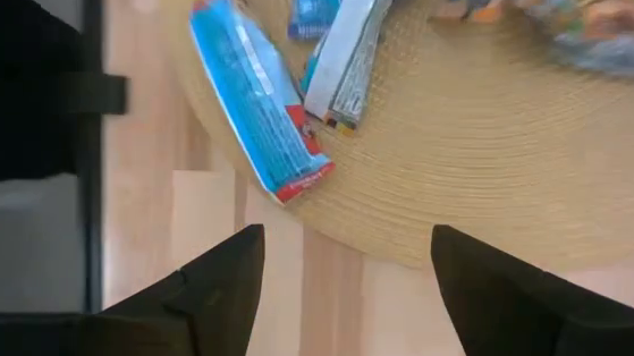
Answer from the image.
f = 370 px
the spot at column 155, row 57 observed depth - 23 centimeters
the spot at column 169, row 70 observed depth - 22 centimeters
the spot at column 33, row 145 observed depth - 25 centimeters
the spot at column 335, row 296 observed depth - 21 centimeters
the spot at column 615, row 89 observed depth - 17 centimeters
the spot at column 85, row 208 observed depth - 24 centimeters
